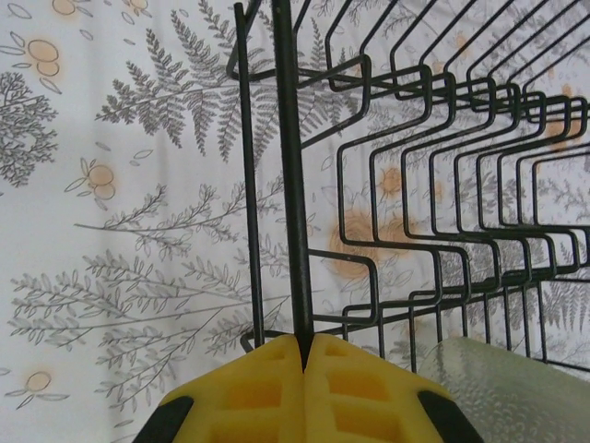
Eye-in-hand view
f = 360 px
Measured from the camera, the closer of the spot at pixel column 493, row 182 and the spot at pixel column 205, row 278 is the spot at pixel column 205, row 278.
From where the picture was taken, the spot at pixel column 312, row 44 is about 23.1 centimetres away.
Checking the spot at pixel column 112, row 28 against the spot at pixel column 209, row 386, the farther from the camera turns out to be the spot at pixel column 112, row 28.
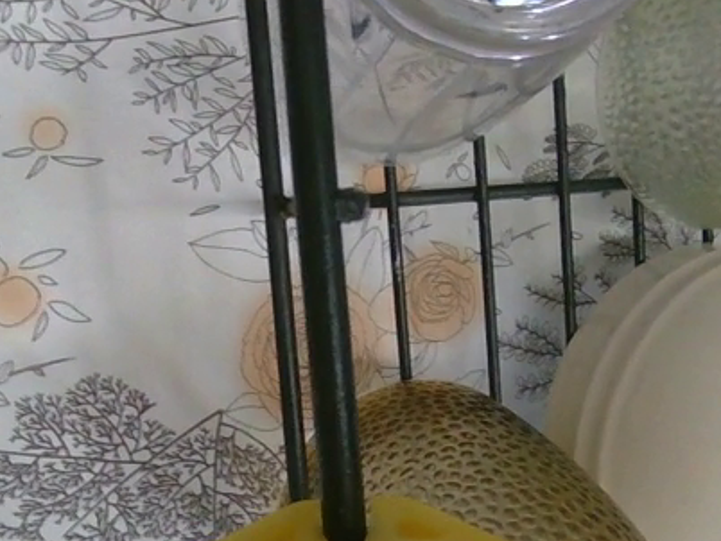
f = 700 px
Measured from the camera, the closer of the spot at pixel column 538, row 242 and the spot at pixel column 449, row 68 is the spot at pixel column 449, row 68.
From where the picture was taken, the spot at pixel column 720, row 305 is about 17.1 centimetres away.
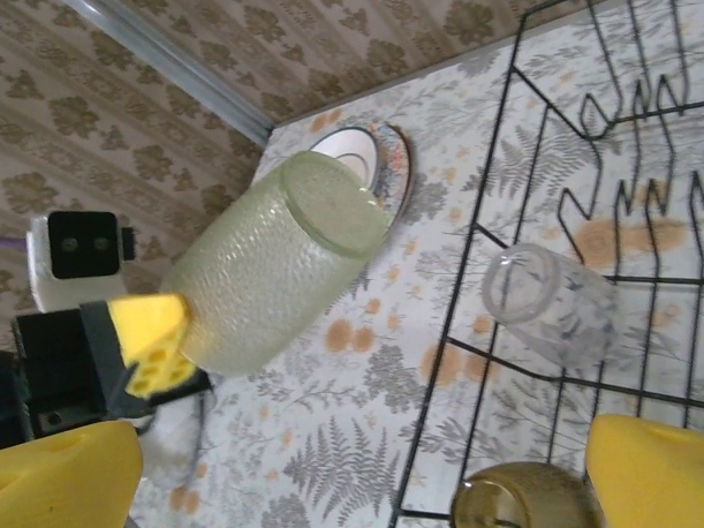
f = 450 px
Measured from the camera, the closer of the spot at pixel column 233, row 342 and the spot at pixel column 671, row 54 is the spot at pixel column 233, row 342.
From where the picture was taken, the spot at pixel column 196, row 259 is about 21.9 centimetres away.
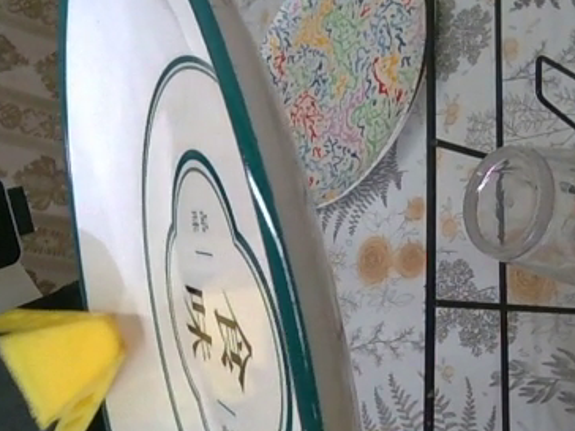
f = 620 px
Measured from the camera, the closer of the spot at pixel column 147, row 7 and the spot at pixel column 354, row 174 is the spot at pixel column 147, row 7.
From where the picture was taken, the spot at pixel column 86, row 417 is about 22.7 centimetres away.
